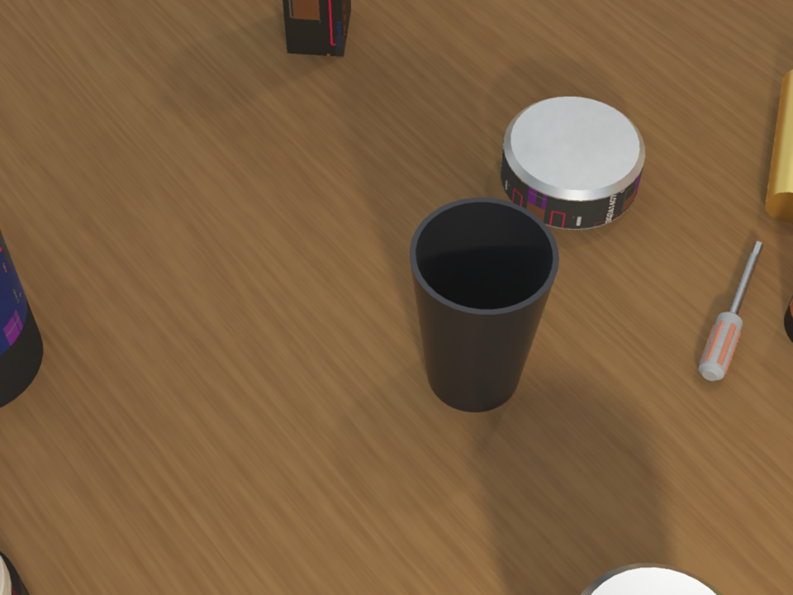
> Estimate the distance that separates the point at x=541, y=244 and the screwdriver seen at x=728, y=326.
5.5in
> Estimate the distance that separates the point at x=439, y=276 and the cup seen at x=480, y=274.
1.0in
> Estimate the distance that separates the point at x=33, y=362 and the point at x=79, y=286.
2.5in
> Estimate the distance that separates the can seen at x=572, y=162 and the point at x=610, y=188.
1.1in
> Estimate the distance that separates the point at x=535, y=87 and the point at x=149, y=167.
10.1in
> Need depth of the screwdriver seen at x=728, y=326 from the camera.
28.0in
